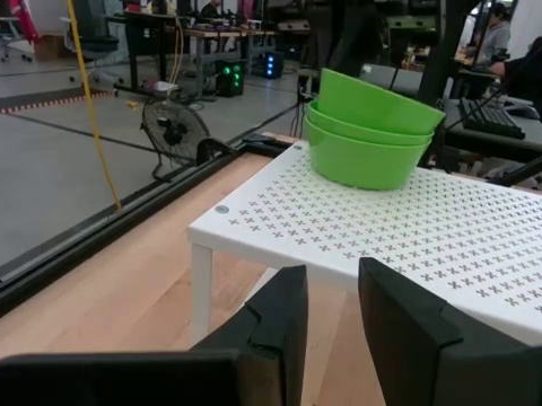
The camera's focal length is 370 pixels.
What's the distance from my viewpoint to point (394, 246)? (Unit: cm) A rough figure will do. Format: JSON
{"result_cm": 23}
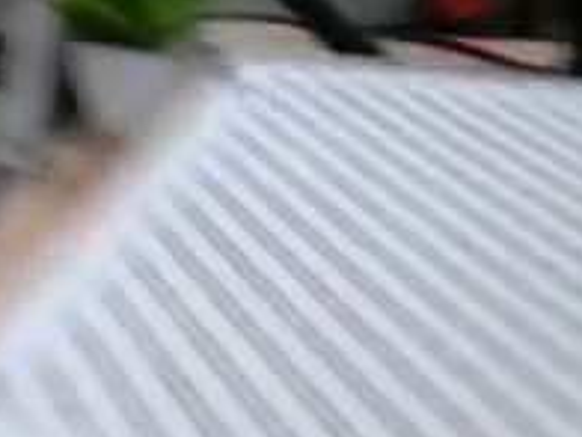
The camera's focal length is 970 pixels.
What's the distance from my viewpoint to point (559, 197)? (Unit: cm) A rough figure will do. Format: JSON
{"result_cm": 29}
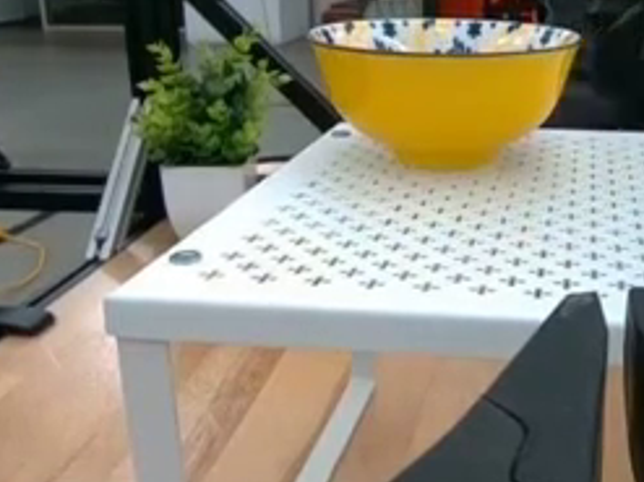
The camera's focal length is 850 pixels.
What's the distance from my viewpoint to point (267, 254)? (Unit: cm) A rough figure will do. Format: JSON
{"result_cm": 28}
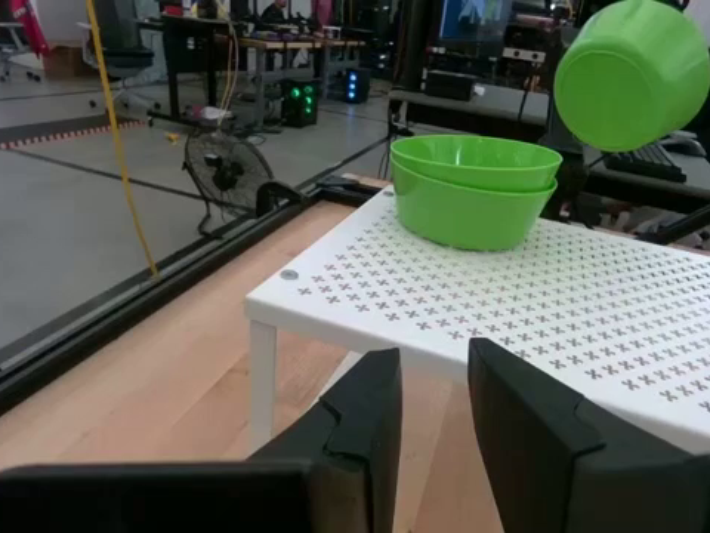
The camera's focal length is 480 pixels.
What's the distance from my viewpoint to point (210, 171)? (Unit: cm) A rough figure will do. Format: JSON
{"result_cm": 244}
